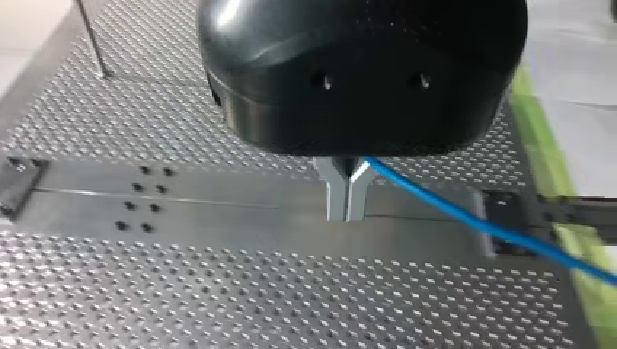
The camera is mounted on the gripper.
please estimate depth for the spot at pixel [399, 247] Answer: Roughly 53.2 centimetres.
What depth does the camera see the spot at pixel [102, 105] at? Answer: I'd say 66.6 centimetres.
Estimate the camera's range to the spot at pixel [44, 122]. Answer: 63.5 centimetres or so.
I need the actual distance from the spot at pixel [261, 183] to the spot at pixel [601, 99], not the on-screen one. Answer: The distance is about 59.2 centimetres.
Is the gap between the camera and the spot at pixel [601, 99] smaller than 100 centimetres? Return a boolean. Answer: true
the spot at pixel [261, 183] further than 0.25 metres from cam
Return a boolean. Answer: true
